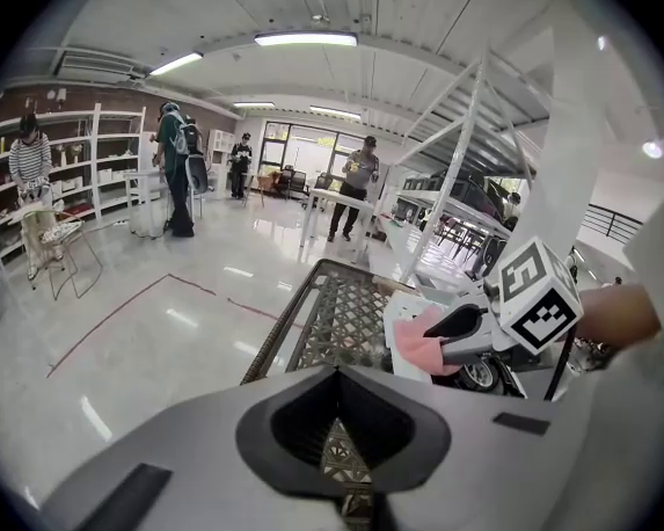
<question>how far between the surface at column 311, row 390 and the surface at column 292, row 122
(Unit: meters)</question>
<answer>6.120m</answer>
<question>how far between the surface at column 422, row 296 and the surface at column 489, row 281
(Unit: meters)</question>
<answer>0.336m</answer>
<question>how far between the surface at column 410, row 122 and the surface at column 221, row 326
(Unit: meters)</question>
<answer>4.629m</answer>
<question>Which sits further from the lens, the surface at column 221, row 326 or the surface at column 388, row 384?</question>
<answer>the surface at column 221, row 326</answer>
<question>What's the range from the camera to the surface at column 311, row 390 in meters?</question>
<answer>0.070m</answer>
